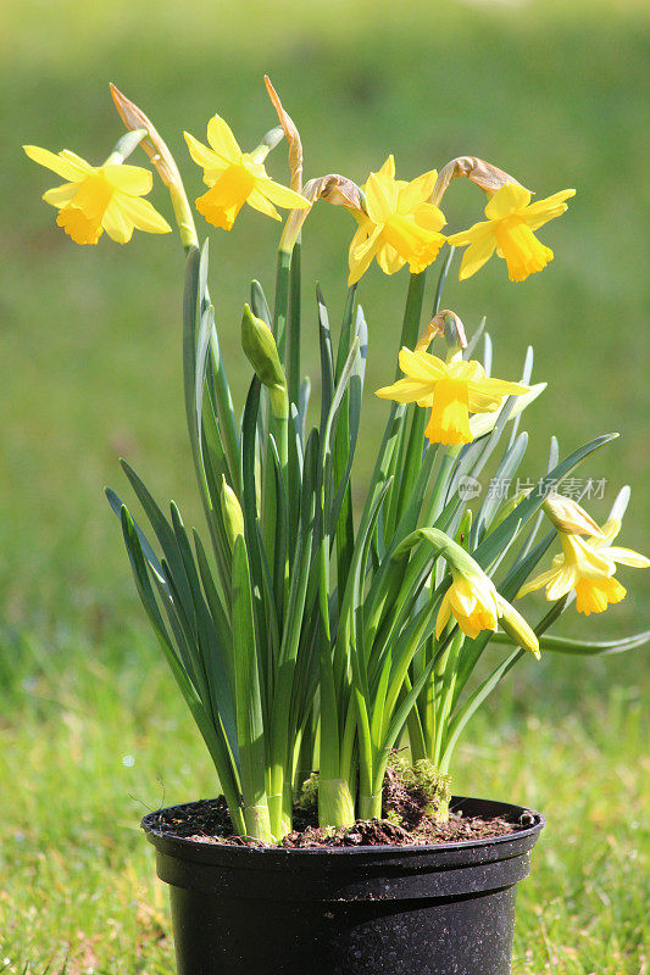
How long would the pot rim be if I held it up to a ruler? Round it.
About 14 cm.
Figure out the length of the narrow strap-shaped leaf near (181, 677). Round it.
About 13 cm.
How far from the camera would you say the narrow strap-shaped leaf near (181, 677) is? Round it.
About 54 cm.
